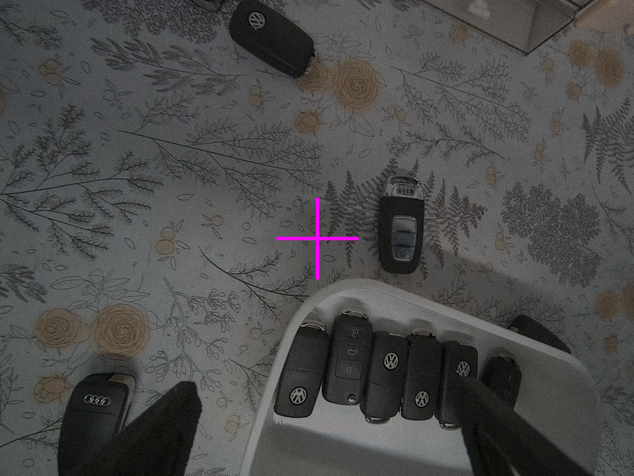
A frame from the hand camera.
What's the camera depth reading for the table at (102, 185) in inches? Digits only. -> 8.0
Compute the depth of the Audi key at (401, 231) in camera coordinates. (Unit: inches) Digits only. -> 8.8
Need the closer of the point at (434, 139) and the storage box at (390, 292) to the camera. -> storage box at (390, 292)
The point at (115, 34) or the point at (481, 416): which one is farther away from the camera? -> point at (115, 34)
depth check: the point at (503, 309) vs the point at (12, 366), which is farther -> point at (503, 309)
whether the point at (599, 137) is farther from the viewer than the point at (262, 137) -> Yes.
